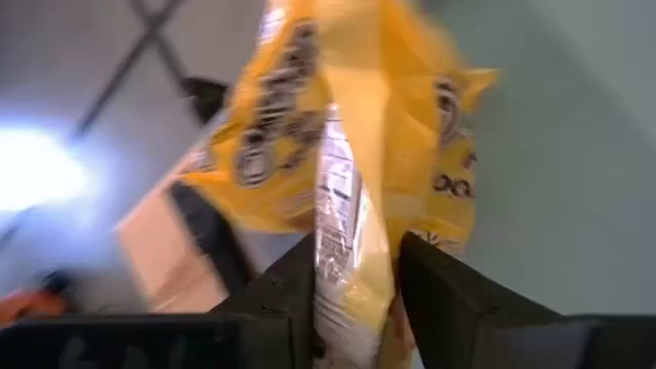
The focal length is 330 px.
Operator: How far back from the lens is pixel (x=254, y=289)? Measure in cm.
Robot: 6.8 cm
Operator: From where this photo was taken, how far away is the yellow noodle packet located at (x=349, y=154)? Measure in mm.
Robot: 88 mm
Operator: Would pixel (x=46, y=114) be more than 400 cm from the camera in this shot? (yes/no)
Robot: No
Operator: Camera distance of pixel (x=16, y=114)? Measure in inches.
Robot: 80.6 in
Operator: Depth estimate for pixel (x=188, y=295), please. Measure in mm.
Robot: 298 mm
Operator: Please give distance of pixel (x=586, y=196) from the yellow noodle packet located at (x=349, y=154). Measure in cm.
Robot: 14.5 cm
